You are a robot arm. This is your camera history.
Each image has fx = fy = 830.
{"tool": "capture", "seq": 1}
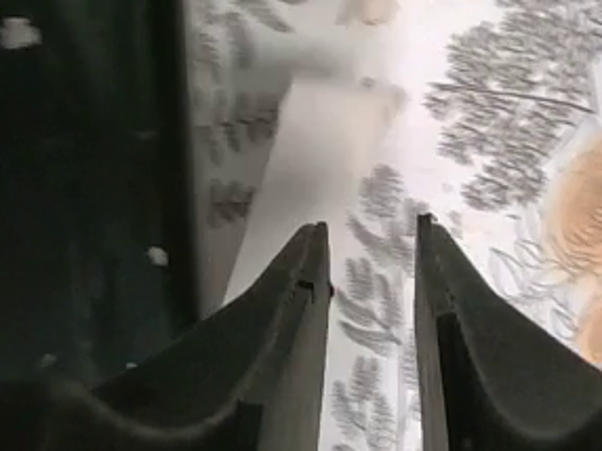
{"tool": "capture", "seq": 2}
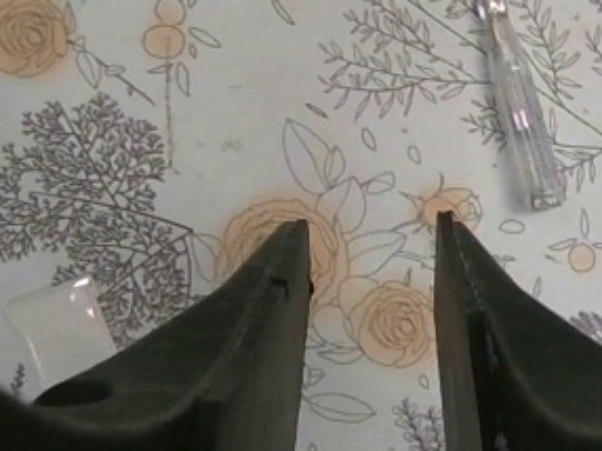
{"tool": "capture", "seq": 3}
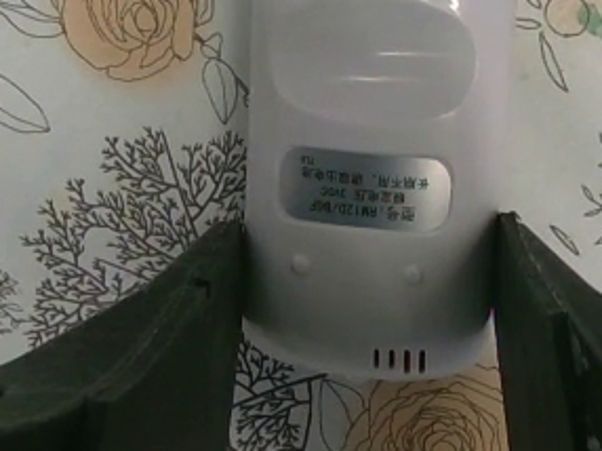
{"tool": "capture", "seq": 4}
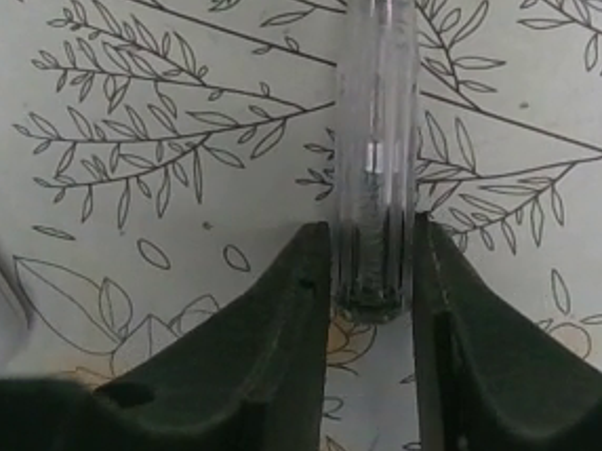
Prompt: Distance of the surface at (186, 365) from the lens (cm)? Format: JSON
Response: {"result_cm": 9}

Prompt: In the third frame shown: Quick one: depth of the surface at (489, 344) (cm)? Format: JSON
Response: {"result_cm": 16}

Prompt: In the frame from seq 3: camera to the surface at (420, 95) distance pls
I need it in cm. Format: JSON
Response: {"result_cm": 13}

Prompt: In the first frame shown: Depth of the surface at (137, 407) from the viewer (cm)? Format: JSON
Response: {"result_cm": 7}

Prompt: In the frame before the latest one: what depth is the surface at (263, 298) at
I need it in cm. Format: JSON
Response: {"result_cm": 14}

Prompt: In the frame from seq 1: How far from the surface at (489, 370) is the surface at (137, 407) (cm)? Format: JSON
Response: {"result_cm": 3}

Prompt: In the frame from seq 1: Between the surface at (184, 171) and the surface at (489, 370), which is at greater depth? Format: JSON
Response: {"result": "surface at (184, 171)"}

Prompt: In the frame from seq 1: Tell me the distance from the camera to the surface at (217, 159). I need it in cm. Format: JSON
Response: {"result_cm": 17}

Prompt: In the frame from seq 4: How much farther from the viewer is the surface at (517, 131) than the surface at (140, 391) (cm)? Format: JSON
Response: {"result_cm": 6}

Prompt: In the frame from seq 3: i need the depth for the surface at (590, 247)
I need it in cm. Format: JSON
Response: {"result_cm": 16}

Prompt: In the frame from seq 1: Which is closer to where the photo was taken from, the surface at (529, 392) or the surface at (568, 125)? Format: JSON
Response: {"result": "surface at (529, 392)"}

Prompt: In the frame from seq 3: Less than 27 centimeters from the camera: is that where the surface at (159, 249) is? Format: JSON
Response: {"result": true}

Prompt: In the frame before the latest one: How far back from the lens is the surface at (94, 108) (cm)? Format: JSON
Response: {"result_cm": 16}

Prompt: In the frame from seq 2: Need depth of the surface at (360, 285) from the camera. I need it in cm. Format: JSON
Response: {"result_cm": 26}

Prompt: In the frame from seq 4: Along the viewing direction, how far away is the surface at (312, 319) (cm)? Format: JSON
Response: {"result_cm": 12}

